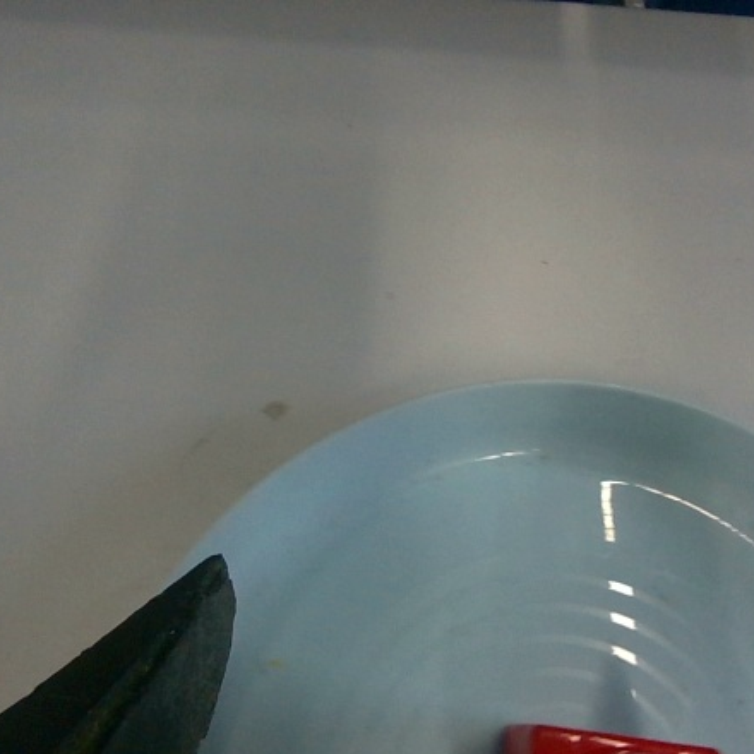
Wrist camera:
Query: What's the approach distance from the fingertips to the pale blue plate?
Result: approximately 4.6 cm
